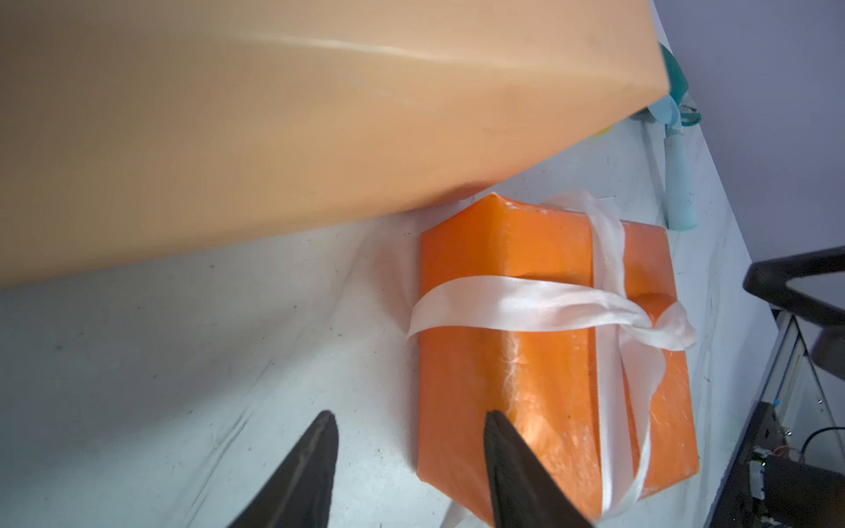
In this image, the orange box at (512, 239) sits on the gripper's right.
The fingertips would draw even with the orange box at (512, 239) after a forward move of two inches.
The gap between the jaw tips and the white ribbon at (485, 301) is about two inches.
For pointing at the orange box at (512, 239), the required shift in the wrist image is up.
